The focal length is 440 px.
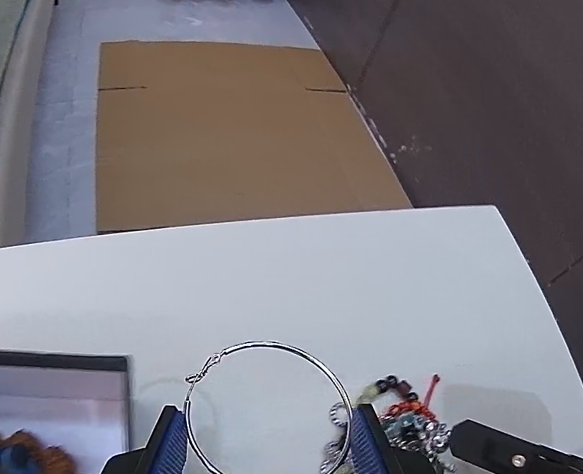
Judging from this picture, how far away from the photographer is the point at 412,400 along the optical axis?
0.237 m

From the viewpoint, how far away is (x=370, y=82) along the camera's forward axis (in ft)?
3.763

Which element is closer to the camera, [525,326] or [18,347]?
[18,347]

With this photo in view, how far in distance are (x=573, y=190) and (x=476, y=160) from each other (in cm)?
23.6

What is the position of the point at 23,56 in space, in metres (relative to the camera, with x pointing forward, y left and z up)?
(0.616, 0.448, 0.332)

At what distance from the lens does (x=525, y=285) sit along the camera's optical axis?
32.6 cm

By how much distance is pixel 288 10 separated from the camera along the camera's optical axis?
1511 millimetres

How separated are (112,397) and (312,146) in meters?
0.926

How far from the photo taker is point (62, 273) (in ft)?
0.745

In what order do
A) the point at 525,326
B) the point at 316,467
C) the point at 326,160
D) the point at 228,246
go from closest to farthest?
the point at 316,467, the point at 228,246, the point at 525,326, the point at 326,160

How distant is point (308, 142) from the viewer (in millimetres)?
1058

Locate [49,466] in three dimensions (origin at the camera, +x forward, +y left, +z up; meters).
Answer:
(0.153, 0.106, -0.097)

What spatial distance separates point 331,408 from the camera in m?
0.226

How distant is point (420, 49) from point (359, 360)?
0.911 metres

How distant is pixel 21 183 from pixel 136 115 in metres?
0.424

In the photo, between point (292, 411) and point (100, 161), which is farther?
point (100, 161)

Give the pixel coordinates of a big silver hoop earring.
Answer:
(269, 417)

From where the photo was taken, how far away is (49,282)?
0.727 feet
